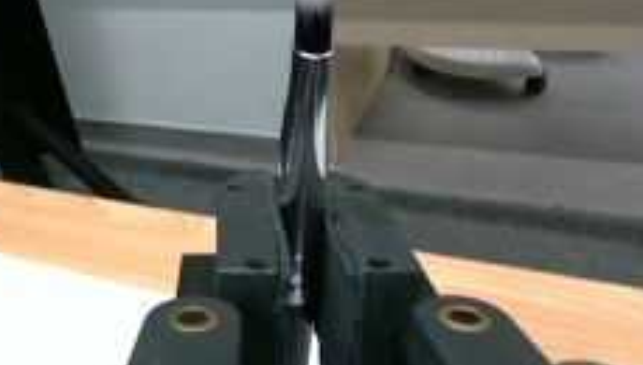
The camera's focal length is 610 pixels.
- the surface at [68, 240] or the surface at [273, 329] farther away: The surface at [68, 240].
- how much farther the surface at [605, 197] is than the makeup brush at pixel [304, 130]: 51 in.
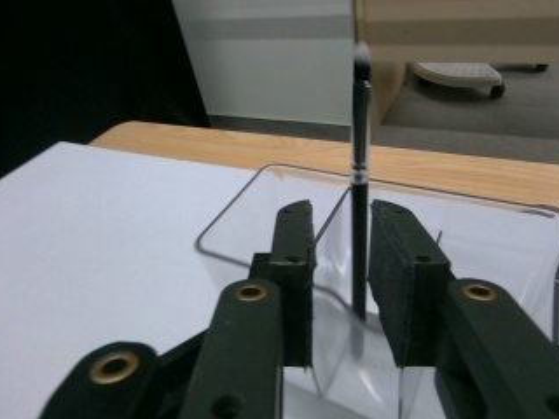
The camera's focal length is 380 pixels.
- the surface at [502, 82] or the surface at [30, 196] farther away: The surface at [502, 82].
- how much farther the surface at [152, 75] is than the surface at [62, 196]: 41 in.
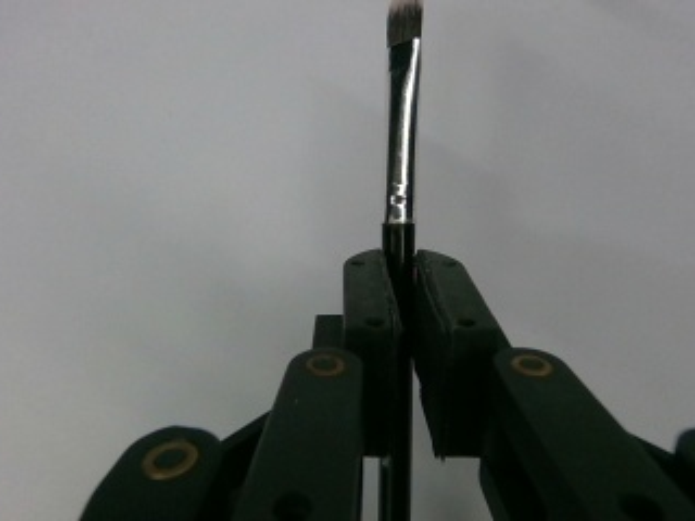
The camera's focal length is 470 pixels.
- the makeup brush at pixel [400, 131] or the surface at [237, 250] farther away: The surface at [237, 250].
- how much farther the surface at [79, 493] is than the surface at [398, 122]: 2 in.
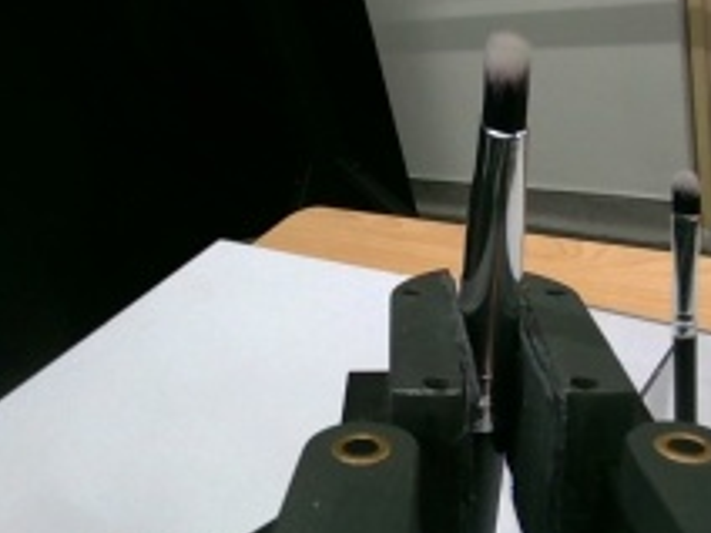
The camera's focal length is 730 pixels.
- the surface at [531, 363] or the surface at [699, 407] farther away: The surface at [699, 407].
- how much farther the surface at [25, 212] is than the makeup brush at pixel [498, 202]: 48 in.
